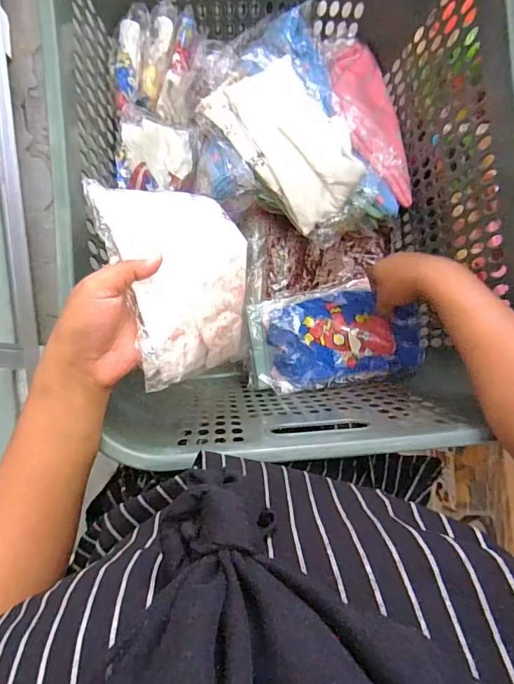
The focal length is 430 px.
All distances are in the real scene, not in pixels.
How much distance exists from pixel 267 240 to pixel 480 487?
21.02 inches

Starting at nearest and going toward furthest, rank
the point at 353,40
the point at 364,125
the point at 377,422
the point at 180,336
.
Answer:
the point at 180,336, the point at 377,422, the point at 364,125, the point at 353,40

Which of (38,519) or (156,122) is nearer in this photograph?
(38,519)

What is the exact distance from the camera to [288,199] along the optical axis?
51.0 cm

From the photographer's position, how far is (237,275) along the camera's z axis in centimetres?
38.5

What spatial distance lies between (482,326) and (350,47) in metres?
0.460

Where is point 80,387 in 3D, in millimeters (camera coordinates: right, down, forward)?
(-125, 32, 308)

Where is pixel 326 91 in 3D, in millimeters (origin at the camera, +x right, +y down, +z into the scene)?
(83, -300, 519)

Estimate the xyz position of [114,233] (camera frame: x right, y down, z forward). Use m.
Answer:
(-0.109, -0.083, 0.331)

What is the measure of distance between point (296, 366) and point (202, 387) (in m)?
0.147

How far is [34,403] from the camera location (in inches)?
11.91

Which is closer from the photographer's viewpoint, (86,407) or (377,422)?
(86,407)

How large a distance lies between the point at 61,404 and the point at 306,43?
50.9cm

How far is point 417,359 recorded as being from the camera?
54.8cm

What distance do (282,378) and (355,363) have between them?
9.9cm

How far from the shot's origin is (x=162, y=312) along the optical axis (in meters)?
0.342

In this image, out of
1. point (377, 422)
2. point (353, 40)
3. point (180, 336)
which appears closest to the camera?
point (180, 336)

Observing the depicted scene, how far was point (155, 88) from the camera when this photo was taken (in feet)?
1.696

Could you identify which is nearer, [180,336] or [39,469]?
[39,469]

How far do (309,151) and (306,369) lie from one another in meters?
0.265

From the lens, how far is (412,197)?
23.19 inches

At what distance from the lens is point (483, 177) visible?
45.4cm

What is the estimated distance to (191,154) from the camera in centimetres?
56.0
